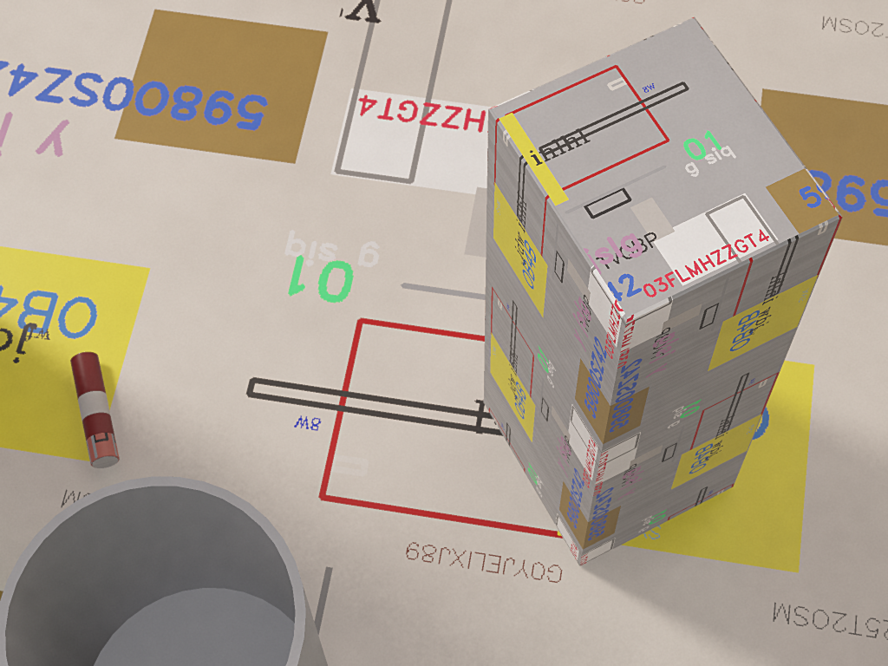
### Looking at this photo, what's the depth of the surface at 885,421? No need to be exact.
59 centimetres

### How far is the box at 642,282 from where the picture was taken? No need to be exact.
40 centimetres

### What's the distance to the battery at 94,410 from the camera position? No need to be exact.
59 centimetres

